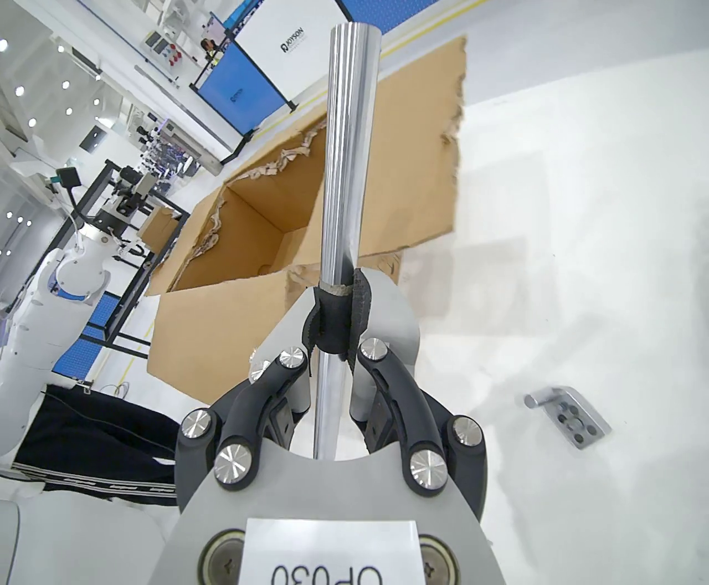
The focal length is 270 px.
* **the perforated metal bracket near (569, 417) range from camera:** 17.0 centimetres.
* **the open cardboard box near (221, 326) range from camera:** 27.7 centimetres.
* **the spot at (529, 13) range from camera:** 140.2 centimetres.
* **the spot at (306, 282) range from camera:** 22.5 centimetres.
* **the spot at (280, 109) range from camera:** 369.4 centimetres.
